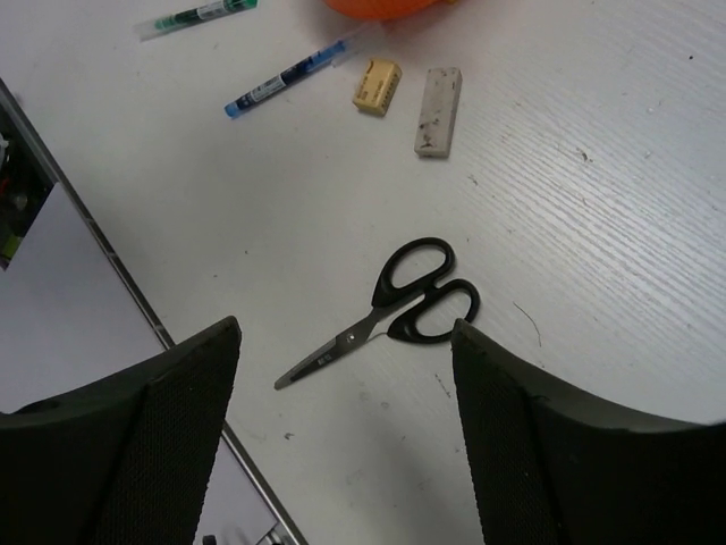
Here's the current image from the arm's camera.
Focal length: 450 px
Which is farther from the spot the photo was taken from, the point at (432, 49) or the point at (42, 394)?
(a) the point at (432, 49) (b) the point at (42, 394)
Answer:
(b) the point at (42, 394)
Which is farther from the spot the photo was taken from, the point at (330, 459) or the point at (573, 358)?
(a) the point at (573, 358) (b) the point at (330, 459)
Answer:
(b) the point at (330, 459)
Which is farther from the spot the photo was taken from, the point at (89, 394) or the scissors @ (415, 291)?
(a) the point at (89, 394) (b) the scissors @ (415, 291)
Answer:
(b) the scissors @ (415, 291)
